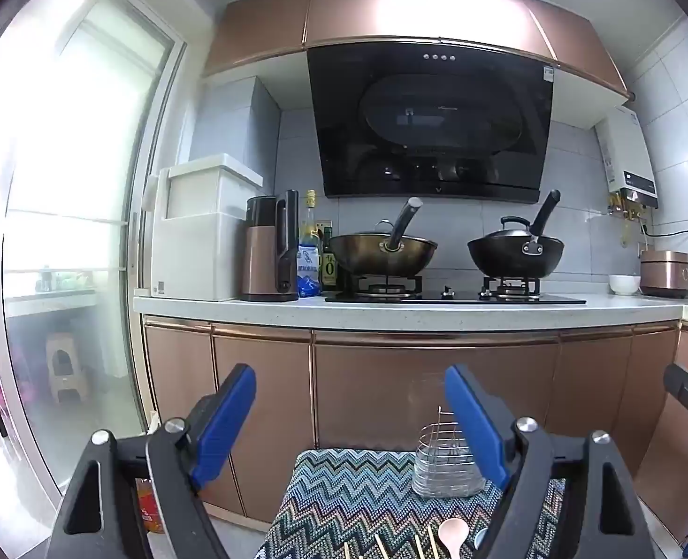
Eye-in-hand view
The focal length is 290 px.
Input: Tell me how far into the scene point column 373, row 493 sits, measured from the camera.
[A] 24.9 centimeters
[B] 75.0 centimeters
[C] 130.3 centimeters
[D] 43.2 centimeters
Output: [D]
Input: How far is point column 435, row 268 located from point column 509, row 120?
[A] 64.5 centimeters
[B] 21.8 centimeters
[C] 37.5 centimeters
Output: [A]
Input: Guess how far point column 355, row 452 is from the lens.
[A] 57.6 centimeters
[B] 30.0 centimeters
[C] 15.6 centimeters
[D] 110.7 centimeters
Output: [A]
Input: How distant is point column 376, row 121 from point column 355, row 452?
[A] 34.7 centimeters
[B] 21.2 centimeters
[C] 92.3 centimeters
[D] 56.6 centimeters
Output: [C]
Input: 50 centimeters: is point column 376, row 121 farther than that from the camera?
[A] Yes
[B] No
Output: [A]
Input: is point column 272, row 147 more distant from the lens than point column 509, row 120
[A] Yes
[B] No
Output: [A]
